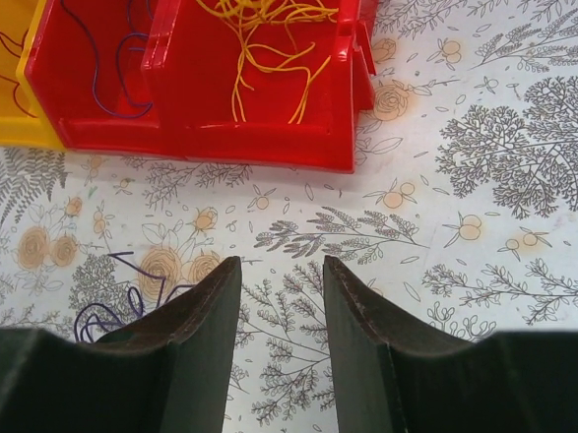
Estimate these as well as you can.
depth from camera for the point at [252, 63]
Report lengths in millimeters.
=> 287 mm
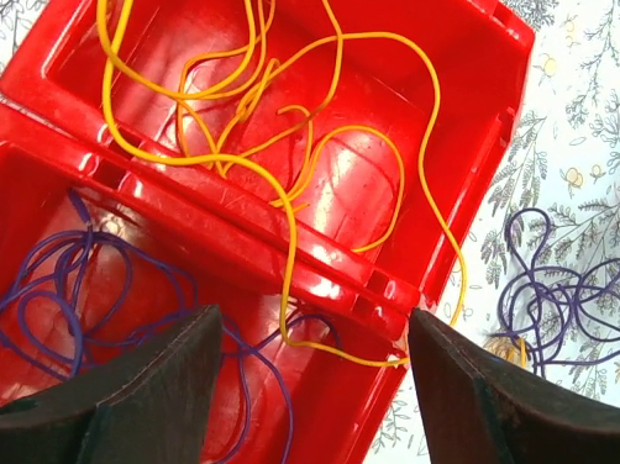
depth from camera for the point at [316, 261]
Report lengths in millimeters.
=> 156 mm
